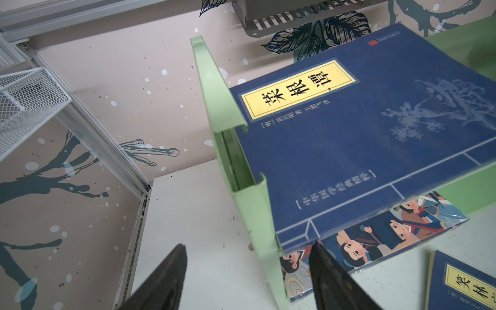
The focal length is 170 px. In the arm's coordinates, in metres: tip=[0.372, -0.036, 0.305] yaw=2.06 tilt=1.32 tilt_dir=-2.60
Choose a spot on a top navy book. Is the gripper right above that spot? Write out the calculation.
Top navy book: at (372, 121)
Spot straight below the gripper: (245, 252)
Offset right in the image ≈ 0.094 m
Offset up in the image ≈ 0.066 m
Image right, in the arm's axes = (cos(yaw), sin(yaw)) = (cos(2.06), sin(2.06)) = (-0.470, 0.883)
Image up, in the arm's axes = (-sin(yaw), cos(yaw)) = (-0.883, -0.470)
Move = offset right · image right + offset up · image up = 0.094 · (-0.470, 0.883) + 0.066 · (-0.883, -0.470) = (-0.102, 0.052) m
Goal = tip + move = (0.372, -0.036) + (-0.102, 0.052) = (0.270, 0.016) m
Length of the move = √((-0.102)² + 0.052²) = 0.114 m
Lined up (within 0.02 m)? 0.114 ≥ 0.02, so no
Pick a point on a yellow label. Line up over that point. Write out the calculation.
Yellow label: at (326, 78)
Spot straight below the gripper: (245, 252)
Offset right in the image ≈ 0.079 m
Offset up in the image ≈ 0.116 m
Image right, in the arm's axes = (cos(yaw), sin(yaw)) = (cos(2.06), sin(2.06)) = (-0.470, 0.883)
Image up, in the arm's axes = (-sin(yaw), cos(yaw)) = (-0.883, -0.470)
Move = offset right · image right + offset up · image up = 0.079 · (-0.470, 0.883) + 0.116 · (-0.883, -0.470) = (-0.140, 0.015) m
Goal = tip + move = (0.372, -0.036) + (-0.140, 0.015) = (0.232, -0.021) m
Length of the move = √((-0.140)² + 0.015²) = 0.141 m
Lined up to begin with (within 0.02 m)? 0.141 ≥ 0.02, so no
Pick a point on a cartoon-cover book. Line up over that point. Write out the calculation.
Cartoon-cover book: at (388, 234)
Spot straight below the gripper: (245, 252)
Offset right in the image ≈ 0.150 m
Offset up in the image ≈ 0.059 m
Image right, in the arm's axes = (cos(yaw), sin(yaw)) = (cos(2.06), sin(2.06)) = (-0.470, 0.883)
Image up, in the arm's axes = (-sin(yaw), cos(yaw)) = (-0.883, -0.470)
Move = offset right · image right + offset up · image up = 0.150 · (-0.470, 0.883) + 0.059 · (-0.883, -0.470) = (-0.123, 0.105) m
Goal = tip + move = (0.372, -0.036) + (-0.123, 0.105) = (0.249, 0.069) m
Length of the move = √((-0.123)² + 0.105²) = 0.162 m
Lined up to begin with (within 0.02 m)? 0.162 ≥ 0.02, so no
